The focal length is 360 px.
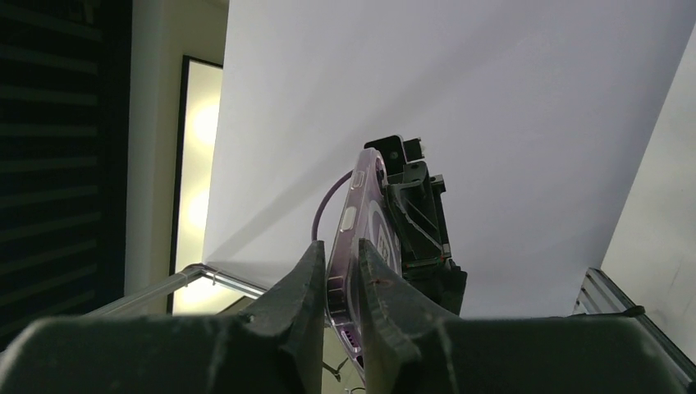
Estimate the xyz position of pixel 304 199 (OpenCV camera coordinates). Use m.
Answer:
(-0.110, -0.003, 0.887)

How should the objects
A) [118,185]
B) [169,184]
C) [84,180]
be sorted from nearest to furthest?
[84,180], [118,185], [169,184]

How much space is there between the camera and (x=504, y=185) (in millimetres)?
731

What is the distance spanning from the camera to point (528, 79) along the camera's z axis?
684 mm

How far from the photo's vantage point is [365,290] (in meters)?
0.092

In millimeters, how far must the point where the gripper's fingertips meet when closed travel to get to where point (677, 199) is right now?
557

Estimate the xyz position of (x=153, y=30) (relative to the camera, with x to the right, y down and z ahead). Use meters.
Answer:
(-1.050, -0.909, 1.880)

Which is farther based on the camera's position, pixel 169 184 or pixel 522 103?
pixel 169 184

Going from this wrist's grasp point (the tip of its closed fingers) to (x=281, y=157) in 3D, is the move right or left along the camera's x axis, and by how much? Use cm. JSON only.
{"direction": "left", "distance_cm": 16.9}

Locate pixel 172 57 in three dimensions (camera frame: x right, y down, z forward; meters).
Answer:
(-1.073, -0.873, 2.142)

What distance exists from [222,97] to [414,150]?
0.705 metres

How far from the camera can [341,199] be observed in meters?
0.852

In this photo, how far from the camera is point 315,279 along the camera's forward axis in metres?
0.097

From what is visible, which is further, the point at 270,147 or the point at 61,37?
the point at 61,37

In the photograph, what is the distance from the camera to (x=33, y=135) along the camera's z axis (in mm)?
1549

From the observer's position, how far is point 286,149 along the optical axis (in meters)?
0.882

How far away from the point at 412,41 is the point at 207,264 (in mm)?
808

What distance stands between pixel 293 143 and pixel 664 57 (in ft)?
2.426

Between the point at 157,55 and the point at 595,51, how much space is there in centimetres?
201.4

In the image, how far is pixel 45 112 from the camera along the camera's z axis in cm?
157.3

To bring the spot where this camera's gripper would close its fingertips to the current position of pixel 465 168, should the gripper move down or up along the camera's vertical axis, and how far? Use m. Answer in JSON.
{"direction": "up", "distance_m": 0.085}

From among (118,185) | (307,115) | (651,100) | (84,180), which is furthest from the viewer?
(118,185)

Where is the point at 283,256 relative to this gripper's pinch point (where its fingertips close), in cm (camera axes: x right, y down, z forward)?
(-17.1, 13.1, 78.7)

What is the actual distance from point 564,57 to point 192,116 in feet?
7.720

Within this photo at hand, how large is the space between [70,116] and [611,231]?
2127 millimetres

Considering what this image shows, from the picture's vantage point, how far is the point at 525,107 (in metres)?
0.693

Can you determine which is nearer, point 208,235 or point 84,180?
point 208,235
